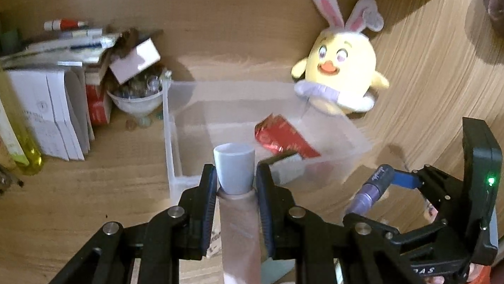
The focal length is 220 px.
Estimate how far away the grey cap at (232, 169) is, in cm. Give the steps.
Physical size ≈ 2.1 cm
Endpoints: (216, 169), (255, 169)
Size in the image = 255 - 216 = 39 px
Distance from the camera = focal length * physical size / size in the image = 220 * 2.1 / 39 = 11.8 cm
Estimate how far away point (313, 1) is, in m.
0.393
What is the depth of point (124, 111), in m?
0.329
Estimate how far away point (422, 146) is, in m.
0.310
